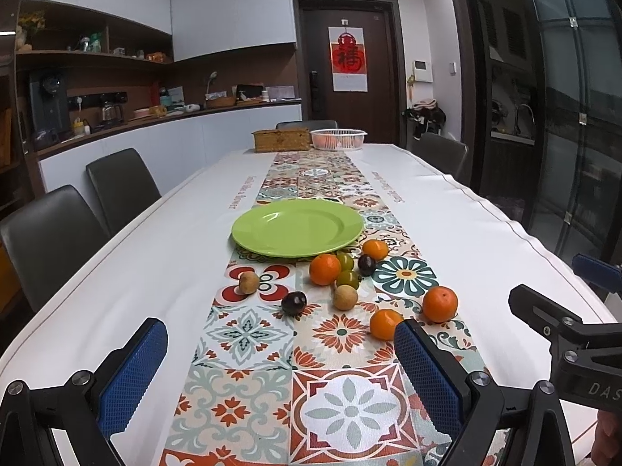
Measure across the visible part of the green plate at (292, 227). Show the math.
Real size ~ 21.4 cm
Edges: (232, 228), (362, 228)
Size in pixels = 362 - 232 = 130 px
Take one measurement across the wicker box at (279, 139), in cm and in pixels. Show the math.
Real size ~ 25.4 cm
Edges: (254, 141), (310, 138)
Size in pixels = sqrt((310 - 254)**2 + (141 - 138)**2) = 56 px
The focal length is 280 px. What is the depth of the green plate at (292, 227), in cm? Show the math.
Distance from the camera = focal length * real size / size in pixels = 280 * 21.4 / 130 = 46.1 cm
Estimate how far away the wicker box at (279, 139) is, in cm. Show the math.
Distance from the camera = focal length * real size / size in pixels = 280 * 25.4 / 56 = 127.0 cm
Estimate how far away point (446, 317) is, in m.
0.24
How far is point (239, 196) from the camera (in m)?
0.67
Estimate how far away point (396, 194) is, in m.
0.61
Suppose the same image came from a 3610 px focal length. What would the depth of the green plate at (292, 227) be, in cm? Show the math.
Distance from the camera = focal length * real size / size in pixels = 3610 * 21.4 / 130 = 594.3 cm
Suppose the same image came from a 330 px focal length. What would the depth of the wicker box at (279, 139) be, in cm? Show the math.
Distance from the camera = focal length * real size / size in pixels = 330 * 25.4 / 56 = 149.7 cm
